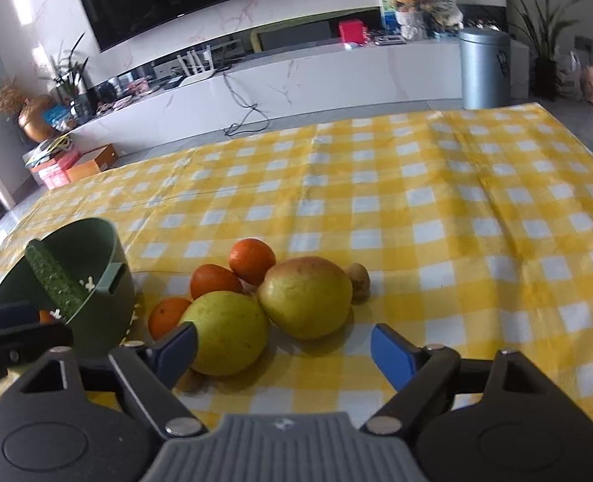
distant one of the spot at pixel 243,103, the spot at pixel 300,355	the spot at pixel 243,103
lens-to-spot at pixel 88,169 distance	5.9 feet
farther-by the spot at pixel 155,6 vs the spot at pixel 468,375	4.5 feet
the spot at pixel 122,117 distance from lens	5.8 feet
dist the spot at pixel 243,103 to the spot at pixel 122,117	2.5 feet
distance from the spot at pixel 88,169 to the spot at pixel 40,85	3.1 feet
